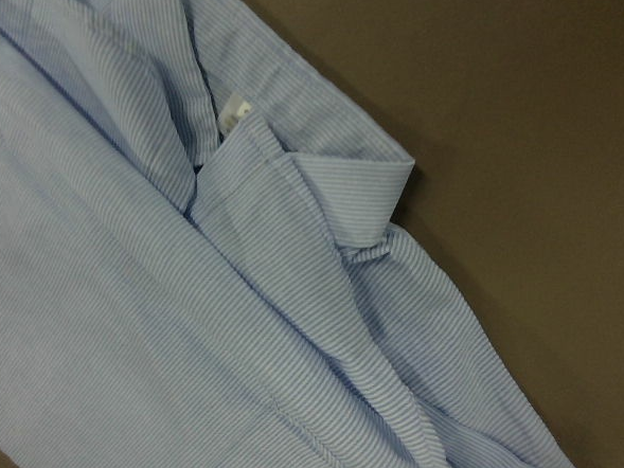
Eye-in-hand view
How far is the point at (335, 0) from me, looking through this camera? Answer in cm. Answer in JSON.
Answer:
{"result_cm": 23.4}
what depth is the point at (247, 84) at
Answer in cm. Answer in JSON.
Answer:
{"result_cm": 25.2}
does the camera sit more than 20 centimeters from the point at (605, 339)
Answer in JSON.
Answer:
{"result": true}
